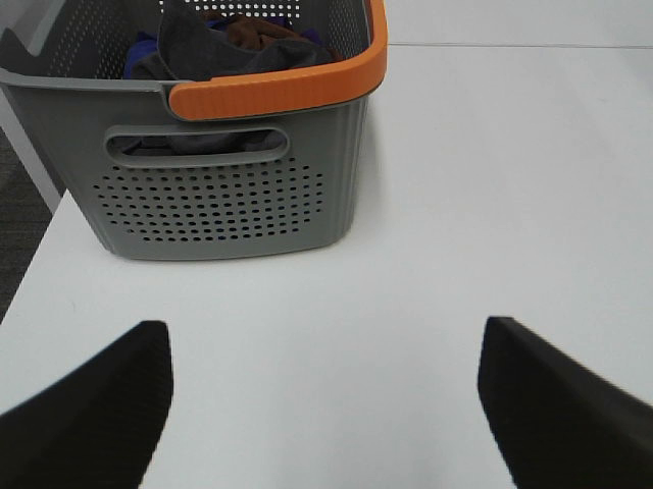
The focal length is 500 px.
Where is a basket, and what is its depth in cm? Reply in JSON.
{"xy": [282, 199], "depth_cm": 39.6}
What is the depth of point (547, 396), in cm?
9.1
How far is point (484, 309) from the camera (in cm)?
42.1
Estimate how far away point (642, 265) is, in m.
0.453
